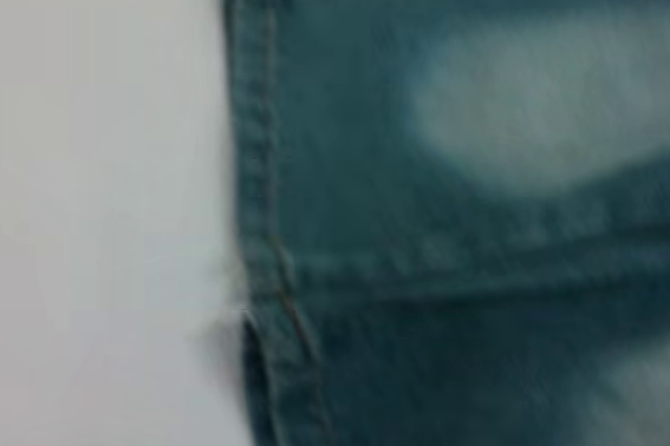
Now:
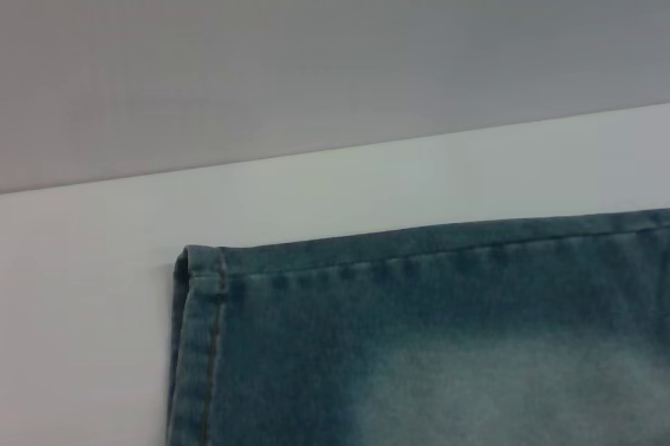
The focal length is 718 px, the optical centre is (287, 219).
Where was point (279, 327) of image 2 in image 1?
[332, 24]
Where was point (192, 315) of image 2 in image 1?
[243, 19]
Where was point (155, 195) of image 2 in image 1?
out of view
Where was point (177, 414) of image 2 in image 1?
[238, 107]
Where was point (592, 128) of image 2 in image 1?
out of view
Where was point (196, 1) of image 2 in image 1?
out of view
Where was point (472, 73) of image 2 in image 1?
out of view
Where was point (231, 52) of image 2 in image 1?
out of view
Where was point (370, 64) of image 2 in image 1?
out of view
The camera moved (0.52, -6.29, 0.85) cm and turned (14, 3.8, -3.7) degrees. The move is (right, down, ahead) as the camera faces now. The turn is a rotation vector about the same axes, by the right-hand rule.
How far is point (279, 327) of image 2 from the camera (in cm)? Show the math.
Same point in image 1: (332, 24)
Lens distortion: small
Corrected for the turn = (332, 24) rotated by (-14, -3.8, 3.7) degrees = (290, 206)
Parallax in y = 206 − 327 = -121 px
Pixels from centre = 206 − 219 = -13 px
Depth = (focal length × move down − pixels from centre × move ahead) ÷ parallax = (718 × (-6.29) − (-13) × 0.85) ÷ (-121) = (-4516.22 − (-11.05)) ÷ (-121) = -4505.17 ÷ (-121) = 37.2 cm
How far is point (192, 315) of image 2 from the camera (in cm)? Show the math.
Same point in image 1: (243, 19)
Lens distortion: small
Corrected for the turn = (243, 19) rotated by (-14, -3.8, 3.7) degrees = (204, 195)
Parallax in y = 195 − 315 = -120 px
Pixels from centre = 195 − 219 = -24 px
Depth = (focal length × move down − pixels from centre × move ahead) ÷ parallax = (718 × (-6.29) − (-24) × 0.85) ÷ (-120) = (-4516.22 − (-20.4)) ÷ (-120) = -4495.82 ÷ (-120) = 37.5 cm
